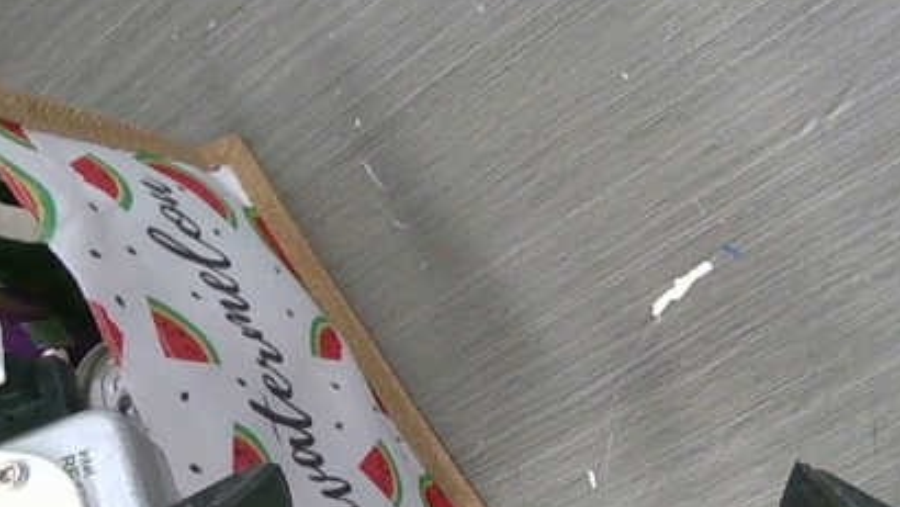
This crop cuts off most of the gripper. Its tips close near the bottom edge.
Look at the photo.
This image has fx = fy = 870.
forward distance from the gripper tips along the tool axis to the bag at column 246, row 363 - 4.8 in
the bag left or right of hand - left
